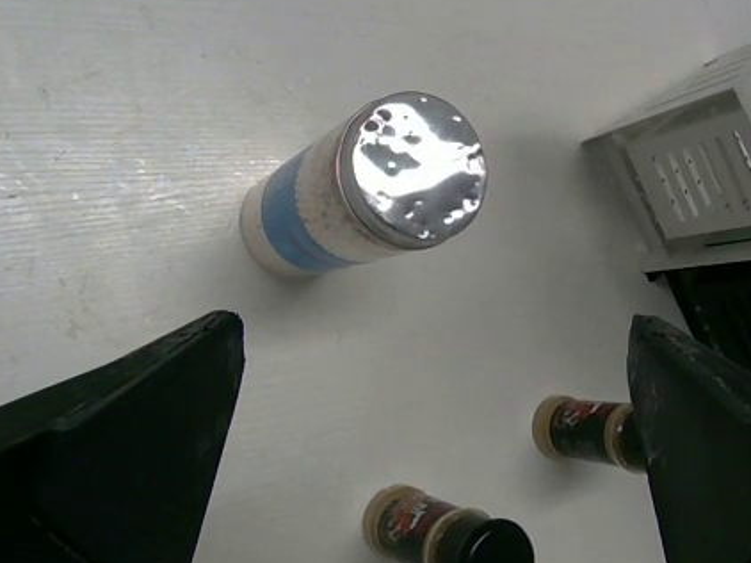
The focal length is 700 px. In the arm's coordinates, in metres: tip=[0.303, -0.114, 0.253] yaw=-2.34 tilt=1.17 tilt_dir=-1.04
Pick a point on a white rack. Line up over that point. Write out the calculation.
White rack: at (741, 164)
Where the gripper would land: (190, 367)
Gap right in the image ≈ 0.284 m
Gap up in the image ≈ 0.125 m
Image right, in the arm's axes = (cos(yaw), sin(yaw)) = (cos(-2.34), sin(-2.34)) = (-0.696, -0.718)
Image up, in the arm's axes = (-sin(yaw), cos(yaw)) = (0.718, -0.696)
Move = gap right × image right + gap up × image up = 0.284 × (-0.696, -0.718) + 0.125 × (0.718, -0.696) = (-0.108, -0.291) m
New position = tip + move = (0.303, -0.114) + (-0.108, -0.291) = (0.195, -0.405) m
Distance to move = √((-0.108)² + (-0.291)²) = 0.310 m
Lined up before the move (within 0.02 m)? 0.310 ≥ 0.02, so no
